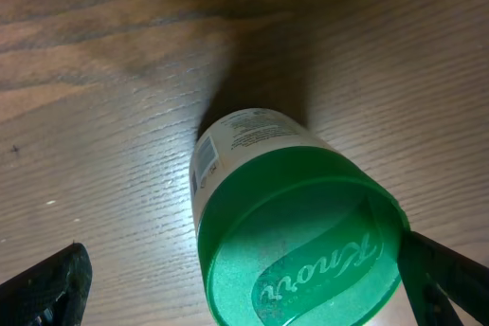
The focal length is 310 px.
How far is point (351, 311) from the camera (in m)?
0.104
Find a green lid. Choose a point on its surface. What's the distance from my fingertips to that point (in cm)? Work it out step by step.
Where the fingertips would meet: pixel (236, 267), depth ≈ 9.5 cm
Green lid: pixel (303, 223), depth ≈ 8.8 cm
Forward = object depth − fingertip depth = 8.8 − 9.5 = -0.7 cm
Right of the fingertips ≈ 1.9 cm
Down from the fingertips ≈ -1.5 cm
Distance = √(forward² + right² + down²) = √((-0.7)² + 1.9² + (-1.5)²) = 2.5 cm
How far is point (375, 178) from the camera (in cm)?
17.8
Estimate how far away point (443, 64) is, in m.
0.156
